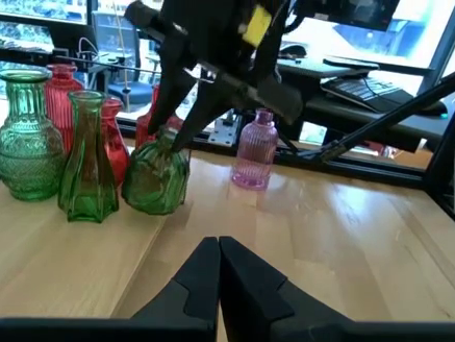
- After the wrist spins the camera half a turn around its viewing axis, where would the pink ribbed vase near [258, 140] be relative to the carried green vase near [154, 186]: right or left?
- left
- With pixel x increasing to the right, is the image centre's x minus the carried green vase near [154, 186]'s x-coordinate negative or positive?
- positive
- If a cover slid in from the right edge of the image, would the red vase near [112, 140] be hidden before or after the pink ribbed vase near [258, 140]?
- after
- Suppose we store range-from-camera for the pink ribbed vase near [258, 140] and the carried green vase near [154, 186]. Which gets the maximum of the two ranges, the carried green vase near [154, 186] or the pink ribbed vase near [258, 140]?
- the pink ribbed vase
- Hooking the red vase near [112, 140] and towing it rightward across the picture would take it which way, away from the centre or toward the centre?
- toward the centre
